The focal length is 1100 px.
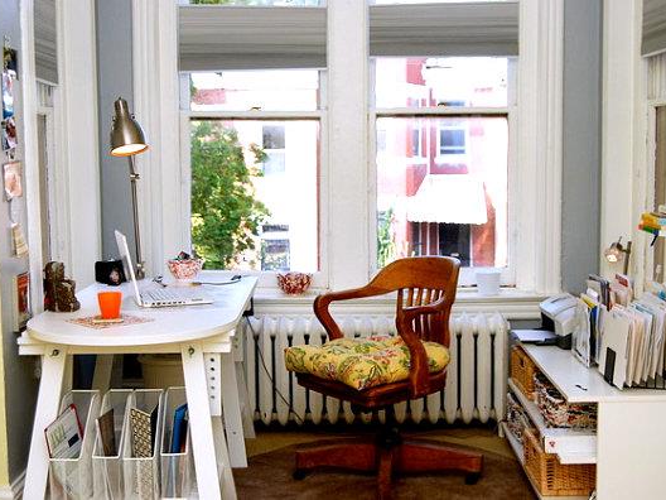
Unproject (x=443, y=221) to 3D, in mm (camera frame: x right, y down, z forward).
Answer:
(502, -129, 5020)

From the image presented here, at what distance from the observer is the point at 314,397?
4.86 m

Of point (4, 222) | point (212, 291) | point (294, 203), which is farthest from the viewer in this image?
point (294, 203)

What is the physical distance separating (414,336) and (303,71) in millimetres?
1547

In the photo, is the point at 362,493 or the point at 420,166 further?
the point at 420,166

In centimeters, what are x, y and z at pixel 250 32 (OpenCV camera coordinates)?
(-36, -96, 488)

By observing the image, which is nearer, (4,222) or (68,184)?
(4,222)

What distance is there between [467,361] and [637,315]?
1.19 metres

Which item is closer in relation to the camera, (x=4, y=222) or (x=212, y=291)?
(x=4, y=222)

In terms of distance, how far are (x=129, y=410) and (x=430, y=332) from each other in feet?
4.63

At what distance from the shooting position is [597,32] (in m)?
4.78

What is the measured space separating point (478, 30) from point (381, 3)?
0.45 m

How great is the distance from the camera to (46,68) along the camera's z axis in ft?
13.7

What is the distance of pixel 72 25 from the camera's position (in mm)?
4543

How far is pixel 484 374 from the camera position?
15.8ft

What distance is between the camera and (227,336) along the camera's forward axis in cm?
350

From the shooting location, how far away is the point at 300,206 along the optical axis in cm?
502

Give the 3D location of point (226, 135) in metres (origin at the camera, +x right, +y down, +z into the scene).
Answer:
(-0.48, -0.52, 5.01)

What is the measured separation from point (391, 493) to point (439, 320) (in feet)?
2.35

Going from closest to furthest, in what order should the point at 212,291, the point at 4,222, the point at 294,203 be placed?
the point at 4,222, the point at 212,291, the point at 294,203

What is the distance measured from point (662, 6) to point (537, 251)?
1284 mm

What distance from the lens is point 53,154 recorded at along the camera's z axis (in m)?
4.48

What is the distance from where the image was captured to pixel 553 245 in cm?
486
